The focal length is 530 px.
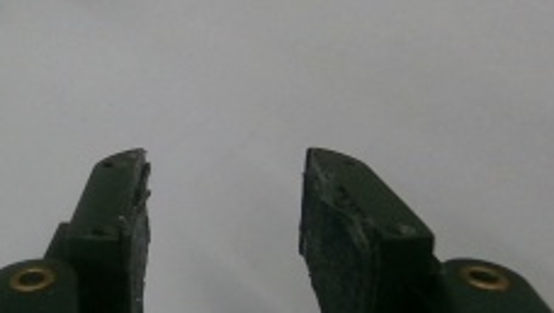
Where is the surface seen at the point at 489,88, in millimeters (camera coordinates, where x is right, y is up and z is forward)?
(70, 23, 193)

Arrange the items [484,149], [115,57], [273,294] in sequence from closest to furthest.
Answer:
[273,294]
[484,149]
[115,57]

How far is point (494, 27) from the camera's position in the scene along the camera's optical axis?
20.9 centimetres

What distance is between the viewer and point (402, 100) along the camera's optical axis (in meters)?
0.191

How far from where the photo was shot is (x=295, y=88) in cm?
19.7

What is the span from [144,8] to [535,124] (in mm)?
155

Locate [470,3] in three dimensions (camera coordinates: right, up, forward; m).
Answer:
(0.072, 0.058, 0.217)

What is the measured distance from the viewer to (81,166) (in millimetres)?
180

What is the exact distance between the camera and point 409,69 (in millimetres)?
199

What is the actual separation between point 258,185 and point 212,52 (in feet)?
0.214

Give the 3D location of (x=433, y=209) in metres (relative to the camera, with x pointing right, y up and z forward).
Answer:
(0.046, -0.016, 0.167)

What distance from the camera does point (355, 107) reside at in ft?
0.624

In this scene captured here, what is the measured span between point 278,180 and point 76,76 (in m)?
0.096

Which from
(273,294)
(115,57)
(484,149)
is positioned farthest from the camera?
(115,57)

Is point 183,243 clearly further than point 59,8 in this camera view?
No

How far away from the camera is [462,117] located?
18.6 centimetres

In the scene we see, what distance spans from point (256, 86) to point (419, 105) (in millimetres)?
56

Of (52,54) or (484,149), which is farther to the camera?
(52,54)

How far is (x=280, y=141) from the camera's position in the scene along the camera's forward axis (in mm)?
183

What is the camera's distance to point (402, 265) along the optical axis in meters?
0.076

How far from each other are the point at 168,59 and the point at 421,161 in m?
0.102

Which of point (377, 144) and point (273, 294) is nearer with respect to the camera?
point (273, 294)

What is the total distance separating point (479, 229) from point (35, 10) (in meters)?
0.203
